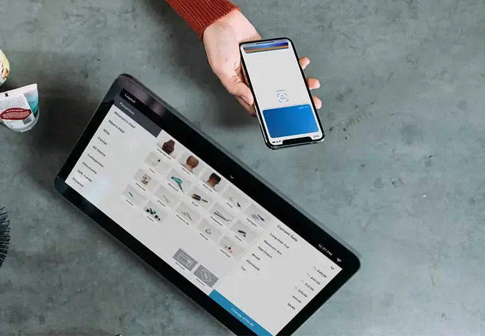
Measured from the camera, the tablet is 36.5 inches away.
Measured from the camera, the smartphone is 38.6 inches away.
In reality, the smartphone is 2.8 inches wide.
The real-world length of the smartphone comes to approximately 5.5 inches.
